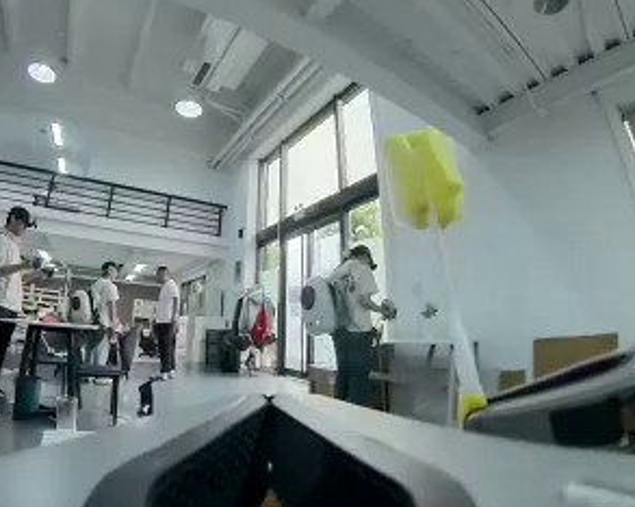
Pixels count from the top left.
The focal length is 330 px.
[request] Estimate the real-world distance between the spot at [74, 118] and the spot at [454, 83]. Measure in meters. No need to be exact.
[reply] 6.8 m.
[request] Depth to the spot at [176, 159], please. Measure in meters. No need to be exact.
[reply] 6.6 m.
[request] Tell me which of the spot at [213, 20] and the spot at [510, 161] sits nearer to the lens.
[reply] The spot at [510, 161].
